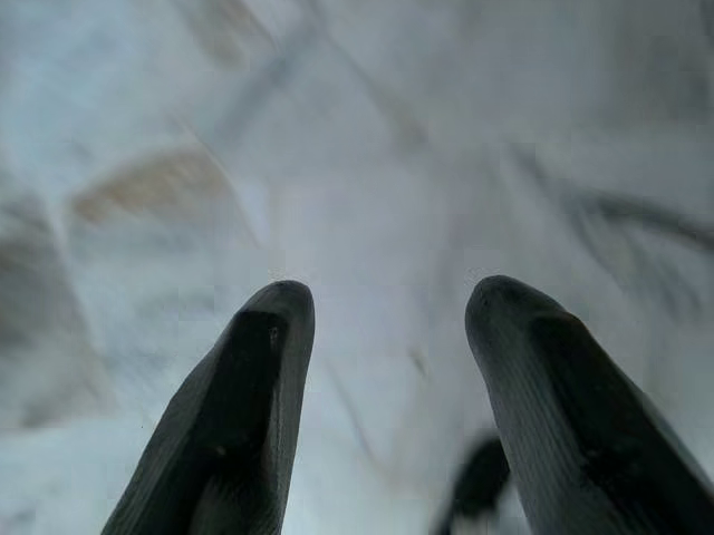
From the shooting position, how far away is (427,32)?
3.007 feet

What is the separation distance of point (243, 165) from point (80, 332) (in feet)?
1.389

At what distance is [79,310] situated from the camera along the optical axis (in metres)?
0.823

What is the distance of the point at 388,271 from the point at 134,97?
64.0cm

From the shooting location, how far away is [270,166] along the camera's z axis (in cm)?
85.8

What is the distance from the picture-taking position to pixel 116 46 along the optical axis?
0.973m

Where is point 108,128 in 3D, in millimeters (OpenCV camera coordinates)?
(-507, -285, 910)

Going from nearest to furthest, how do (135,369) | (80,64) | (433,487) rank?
(433,487)
(135,369)
(80,64)

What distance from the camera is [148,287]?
814 mm

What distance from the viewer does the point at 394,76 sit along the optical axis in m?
0.894

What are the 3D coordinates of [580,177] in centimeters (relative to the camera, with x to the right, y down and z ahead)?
(40.8, -17.0, 83.5)

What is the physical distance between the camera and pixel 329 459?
2.243ft

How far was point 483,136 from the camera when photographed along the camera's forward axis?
849 millimetres

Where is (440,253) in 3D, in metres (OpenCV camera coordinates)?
(0.141, -0.028, 0.801)

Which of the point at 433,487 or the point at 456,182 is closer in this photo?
the point at 433,487

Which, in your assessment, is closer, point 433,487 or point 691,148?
point 433,487

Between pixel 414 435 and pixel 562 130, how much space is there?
0.617m

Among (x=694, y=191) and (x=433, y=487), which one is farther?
(x=694, y=191)

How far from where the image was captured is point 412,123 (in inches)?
33.99

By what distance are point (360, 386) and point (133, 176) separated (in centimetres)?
59.2

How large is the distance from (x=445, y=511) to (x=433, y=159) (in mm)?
584

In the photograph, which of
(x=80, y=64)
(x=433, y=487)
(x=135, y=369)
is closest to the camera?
(x=433, y=487)

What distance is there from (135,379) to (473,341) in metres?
0.818
